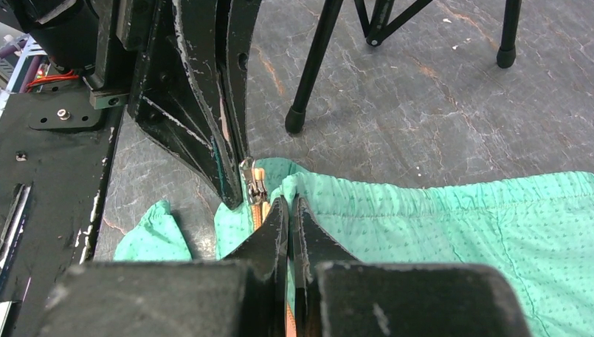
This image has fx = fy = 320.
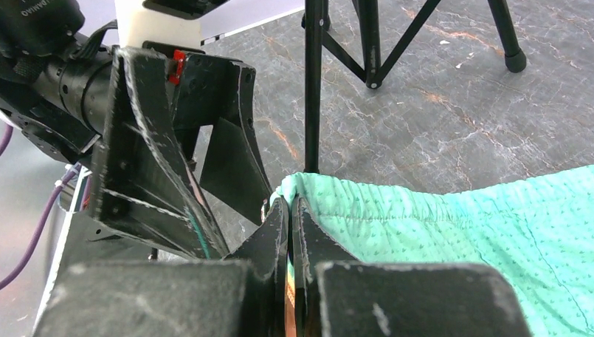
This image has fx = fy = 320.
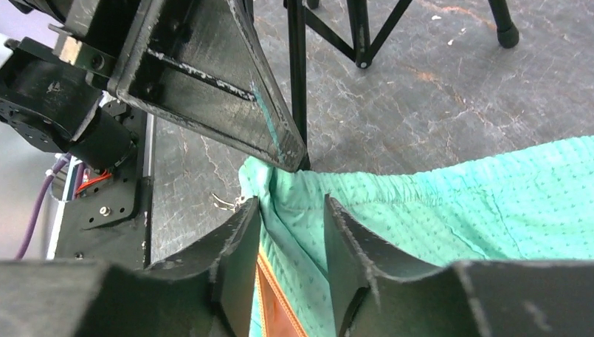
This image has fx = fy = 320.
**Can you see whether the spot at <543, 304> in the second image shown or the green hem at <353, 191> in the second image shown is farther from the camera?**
the spot at <543, 304> in the second image shown

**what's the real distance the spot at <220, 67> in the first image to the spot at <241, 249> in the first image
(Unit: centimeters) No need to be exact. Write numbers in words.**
eleven centimetres

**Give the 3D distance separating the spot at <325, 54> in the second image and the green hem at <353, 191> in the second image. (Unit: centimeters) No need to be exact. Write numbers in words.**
thirty-two centimetres

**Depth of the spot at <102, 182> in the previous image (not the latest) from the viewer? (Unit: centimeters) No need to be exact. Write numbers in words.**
sixteen centimetres

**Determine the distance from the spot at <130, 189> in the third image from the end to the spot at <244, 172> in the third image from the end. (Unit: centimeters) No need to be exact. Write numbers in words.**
seventeen centimetres

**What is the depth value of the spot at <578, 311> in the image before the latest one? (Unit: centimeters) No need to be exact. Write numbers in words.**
twenty centimetres

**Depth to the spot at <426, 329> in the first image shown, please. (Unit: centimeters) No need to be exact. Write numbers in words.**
three centimetres

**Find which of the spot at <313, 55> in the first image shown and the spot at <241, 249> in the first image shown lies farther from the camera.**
the spot at <313, 55> in the first image shown

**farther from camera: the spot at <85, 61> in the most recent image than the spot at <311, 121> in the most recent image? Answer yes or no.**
no

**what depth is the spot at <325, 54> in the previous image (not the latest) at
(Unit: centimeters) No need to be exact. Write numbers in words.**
forty-four centimetres

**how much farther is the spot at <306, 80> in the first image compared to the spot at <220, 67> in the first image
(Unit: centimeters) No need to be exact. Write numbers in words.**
twelve centimetres

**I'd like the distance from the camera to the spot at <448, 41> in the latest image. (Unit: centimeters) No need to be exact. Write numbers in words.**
thirty-seven centimetres

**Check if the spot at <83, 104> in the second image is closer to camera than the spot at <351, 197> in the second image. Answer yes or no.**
no

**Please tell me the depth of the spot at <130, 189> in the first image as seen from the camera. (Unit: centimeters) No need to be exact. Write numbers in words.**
twenty-nine centimetres

